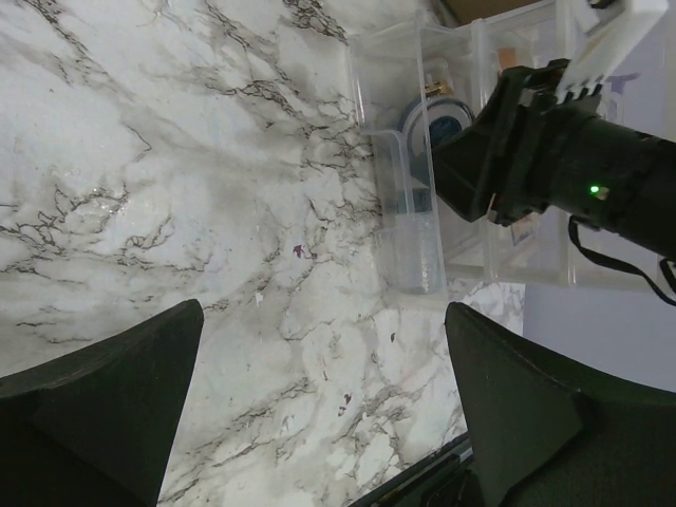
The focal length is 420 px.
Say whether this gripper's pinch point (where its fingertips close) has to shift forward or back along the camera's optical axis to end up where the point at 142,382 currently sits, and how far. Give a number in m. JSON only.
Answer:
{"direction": "back", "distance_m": 0.044}

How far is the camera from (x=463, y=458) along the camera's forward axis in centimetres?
53.6

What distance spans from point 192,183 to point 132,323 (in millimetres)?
79

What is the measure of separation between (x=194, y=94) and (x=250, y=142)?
43mm

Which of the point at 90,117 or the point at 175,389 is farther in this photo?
the point at 90,117

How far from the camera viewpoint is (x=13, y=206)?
0.163 metres

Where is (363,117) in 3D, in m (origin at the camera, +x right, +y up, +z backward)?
(0.018, 0.116, -0.341)

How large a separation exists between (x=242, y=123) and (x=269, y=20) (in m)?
0.073

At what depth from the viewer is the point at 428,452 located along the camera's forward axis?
1.520 feet

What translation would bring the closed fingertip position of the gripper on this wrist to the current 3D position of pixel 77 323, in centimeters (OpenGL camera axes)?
(-11.1, -1.0, -3.4)

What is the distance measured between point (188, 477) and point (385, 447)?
0.213 metres

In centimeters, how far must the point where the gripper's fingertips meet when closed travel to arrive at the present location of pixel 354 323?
20.0

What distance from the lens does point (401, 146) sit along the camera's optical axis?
1.063ft

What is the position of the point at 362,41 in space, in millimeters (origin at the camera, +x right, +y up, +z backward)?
(17, 173, -327)

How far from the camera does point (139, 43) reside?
19.9 cm

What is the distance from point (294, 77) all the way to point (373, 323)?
0.209 metres

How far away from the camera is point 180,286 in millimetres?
221

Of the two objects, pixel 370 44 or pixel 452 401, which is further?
pixel 452 401

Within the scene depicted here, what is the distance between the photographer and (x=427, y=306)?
370 mm

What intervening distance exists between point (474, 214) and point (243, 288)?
0.540ft

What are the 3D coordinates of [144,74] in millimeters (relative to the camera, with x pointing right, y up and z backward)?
(-97, 91, -202)

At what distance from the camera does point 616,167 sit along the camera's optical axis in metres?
0.219

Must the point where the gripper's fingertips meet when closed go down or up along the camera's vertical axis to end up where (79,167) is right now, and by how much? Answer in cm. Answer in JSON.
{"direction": "up", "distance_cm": 5.9}

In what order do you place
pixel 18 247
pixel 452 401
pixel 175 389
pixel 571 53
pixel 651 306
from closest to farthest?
1. pixel 175 389
2. pixel 18 247
3. pixel 571 53
4. pixel 452 401
5. pixel 651 306

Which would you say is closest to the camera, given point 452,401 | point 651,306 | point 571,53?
point 571,53

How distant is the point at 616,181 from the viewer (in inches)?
8.62
